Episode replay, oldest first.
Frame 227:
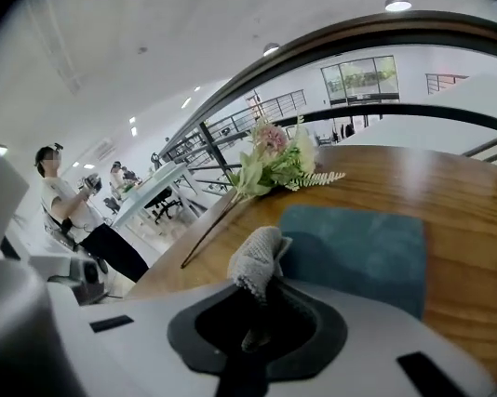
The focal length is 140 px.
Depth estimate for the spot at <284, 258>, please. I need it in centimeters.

about 11.8 cm

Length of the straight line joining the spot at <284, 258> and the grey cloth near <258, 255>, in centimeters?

about 3.3 cm

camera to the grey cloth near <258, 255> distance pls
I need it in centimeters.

about 10.0 cm

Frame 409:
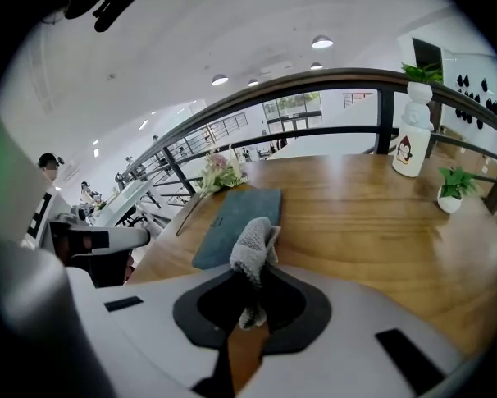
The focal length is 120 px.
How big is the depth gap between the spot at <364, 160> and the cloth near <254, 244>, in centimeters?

about 17.5 cm

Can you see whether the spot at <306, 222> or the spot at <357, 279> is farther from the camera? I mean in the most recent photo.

the spot at <306, 222>

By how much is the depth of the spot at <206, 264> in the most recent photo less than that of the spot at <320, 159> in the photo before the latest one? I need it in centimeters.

6.5 cm

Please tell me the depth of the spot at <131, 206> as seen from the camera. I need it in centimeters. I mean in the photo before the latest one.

about 93.2 cm

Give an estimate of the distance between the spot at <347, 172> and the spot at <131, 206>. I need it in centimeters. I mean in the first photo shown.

about 130.1 cm

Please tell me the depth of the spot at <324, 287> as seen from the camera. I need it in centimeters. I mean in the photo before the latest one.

about 8.3 cm

